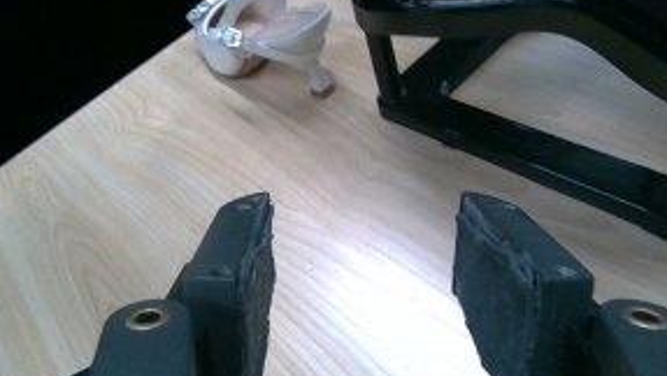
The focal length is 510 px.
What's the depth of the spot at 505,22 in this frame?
9.4 inches
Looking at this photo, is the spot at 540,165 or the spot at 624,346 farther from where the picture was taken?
the spot at 540,165
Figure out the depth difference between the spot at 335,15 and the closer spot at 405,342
9.4 inches
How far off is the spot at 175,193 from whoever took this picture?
15.1 inches
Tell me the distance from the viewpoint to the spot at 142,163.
16.7 inches
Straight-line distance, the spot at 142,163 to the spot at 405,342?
11.0 inches
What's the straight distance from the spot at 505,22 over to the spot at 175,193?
10.3 inches
